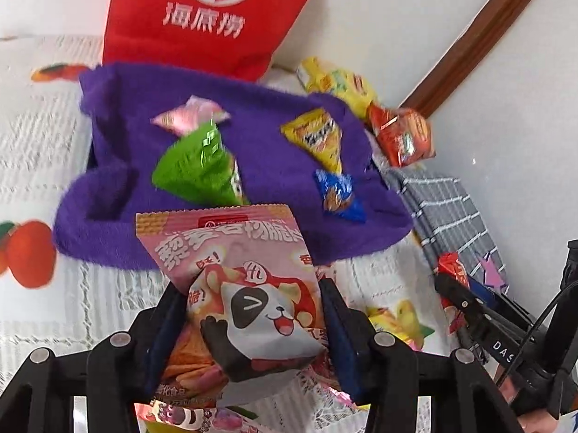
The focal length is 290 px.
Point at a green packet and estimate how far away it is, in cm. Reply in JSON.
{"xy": [198, 170], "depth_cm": 21.0}
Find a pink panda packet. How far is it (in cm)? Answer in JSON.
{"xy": [242, 265], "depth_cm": 9.9}
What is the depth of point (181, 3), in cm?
24.9
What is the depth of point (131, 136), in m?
0.25
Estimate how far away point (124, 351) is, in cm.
6.7
